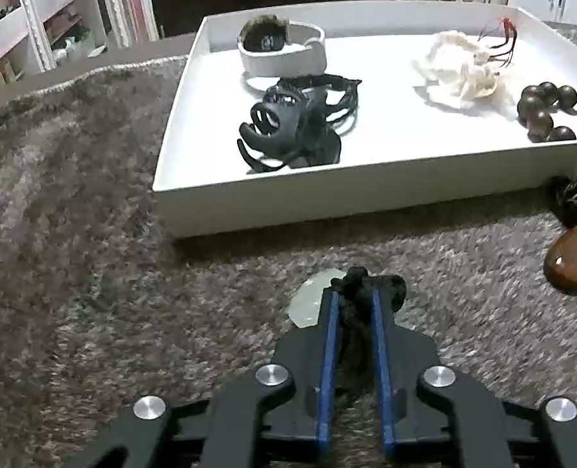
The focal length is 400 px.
viewer distance to pixel [425, 181] = 17.8 cm
viewer distance to pixel [123, 79] = 32.4 cm
viewer distance to pixel [530, 319] = 14.3 cm
